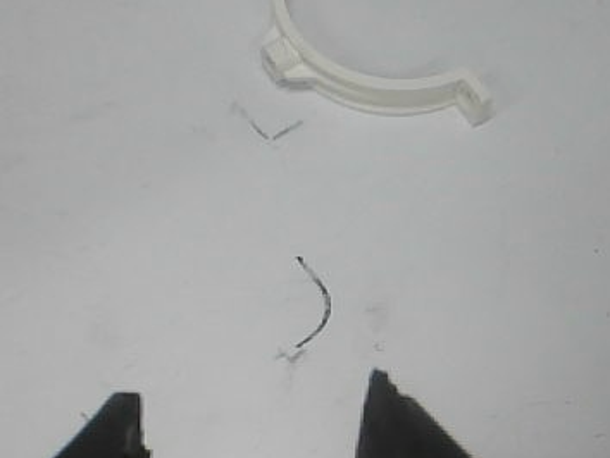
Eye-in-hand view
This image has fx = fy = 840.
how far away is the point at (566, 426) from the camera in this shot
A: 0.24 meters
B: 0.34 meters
B

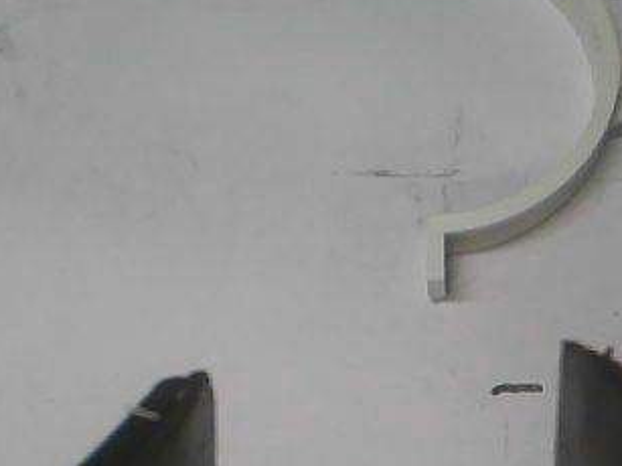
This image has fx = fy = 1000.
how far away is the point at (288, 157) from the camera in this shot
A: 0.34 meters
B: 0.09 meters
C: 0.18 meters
A

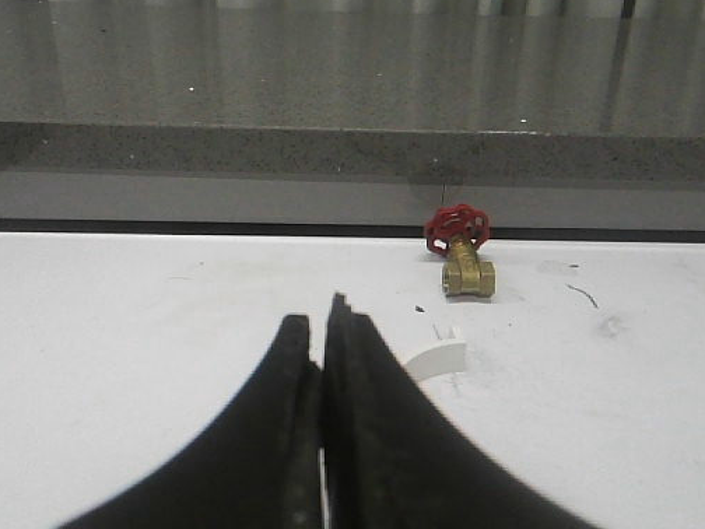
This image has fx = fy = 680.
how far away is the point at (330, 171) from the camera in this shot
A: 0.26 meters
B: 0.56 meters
B

